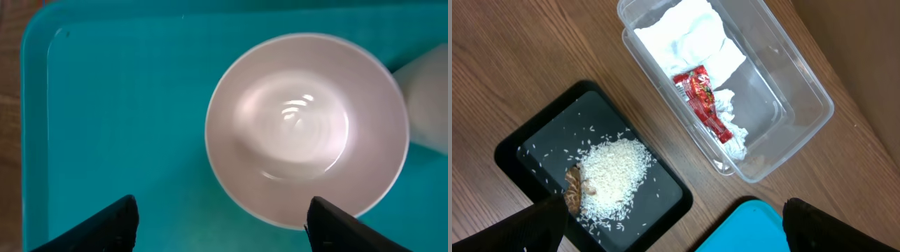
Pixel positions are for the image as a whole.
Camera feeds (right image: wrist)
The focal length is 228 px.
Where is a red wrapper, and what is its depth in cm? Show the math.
Pixel: (704, 101)
Edge pixels: (687, 71), (714, 134)
Apparent span = sqrt((714 - 687)^2 + (134 - 71)^2) = 69 px
Actual span ≈ 11.3 cm
Depth = focal length * actual span / apparent span = 228 * 11.3 / 69 = 37.3 cm
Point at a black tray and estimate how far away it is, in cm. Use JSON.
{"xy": [669, 203], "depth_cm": 40.4}
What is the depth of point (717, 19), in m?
0.411
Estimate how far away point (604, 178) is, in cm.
38.6
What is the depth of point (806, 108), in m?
0.383
